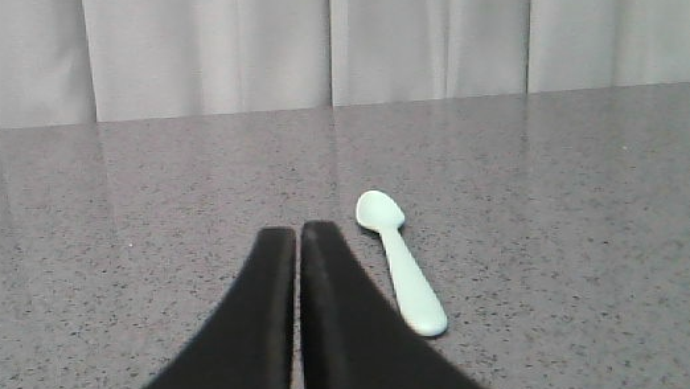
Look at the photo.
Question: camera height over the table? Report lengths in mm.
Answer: It's 206 mm up.

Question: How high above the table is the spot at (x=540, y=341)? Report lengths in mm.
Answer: Its height is 0 mm.

